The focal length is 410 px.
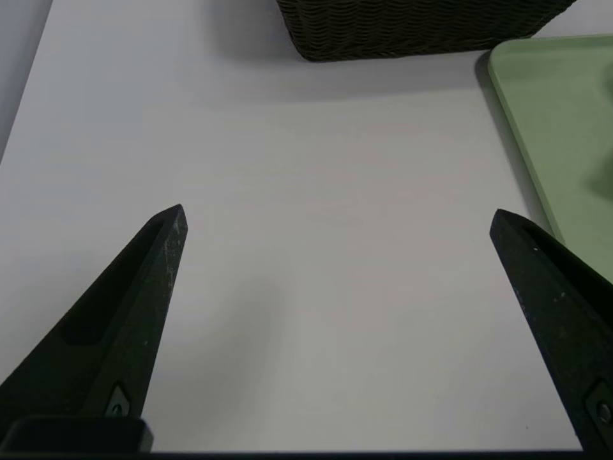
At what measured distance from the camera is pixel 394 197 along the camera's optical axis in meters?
0.315

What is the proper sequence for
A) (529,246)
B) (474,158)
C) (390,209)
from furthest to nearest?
(474,158) > (390,209) > (529,246)

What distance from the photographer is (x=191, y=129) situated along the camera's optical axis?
34.7cm

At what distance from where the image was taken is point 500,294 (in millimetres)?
279

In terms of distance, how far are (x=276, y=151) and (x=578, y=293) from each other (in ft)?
0.895

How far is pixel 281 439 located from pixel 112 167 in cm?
24.1

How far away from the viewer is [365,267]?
0.288 meters

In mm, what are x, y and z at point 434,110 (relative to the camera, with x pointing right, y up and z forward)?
(110, 103, 355)

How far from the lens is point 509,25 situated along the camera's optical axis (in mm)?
356

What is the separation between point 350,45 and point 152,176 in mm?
205

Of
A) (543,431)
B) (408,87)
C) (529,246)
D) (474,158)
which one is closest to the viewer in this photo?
(529,246)

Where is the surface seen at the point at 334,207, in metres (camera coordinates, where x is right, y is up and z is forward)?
(0.021, 0.017, 0.311)

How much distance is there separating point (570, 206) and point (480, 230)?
73 millimetres

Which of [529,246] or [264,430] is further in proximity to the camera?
[264,430]

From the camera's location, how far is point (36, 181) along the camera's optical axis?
323mm

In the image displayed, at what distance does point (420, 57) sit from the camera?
0.386 m

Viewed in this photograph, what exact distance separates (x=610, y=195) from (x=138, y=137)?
0.377 meters

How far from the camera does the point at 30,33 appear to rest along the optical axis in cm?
40.7

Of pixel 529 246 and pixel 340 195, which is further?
pixel 340 195

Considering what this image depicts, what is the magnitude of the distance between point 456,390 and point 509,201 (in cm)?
14.9

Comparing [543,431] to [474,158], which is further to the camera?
[474,158]

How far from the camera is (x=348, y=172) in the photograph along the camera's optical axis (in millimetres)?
325

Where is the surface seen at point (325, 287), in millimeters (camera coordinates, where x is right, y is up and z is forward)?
(13, -39, 281)
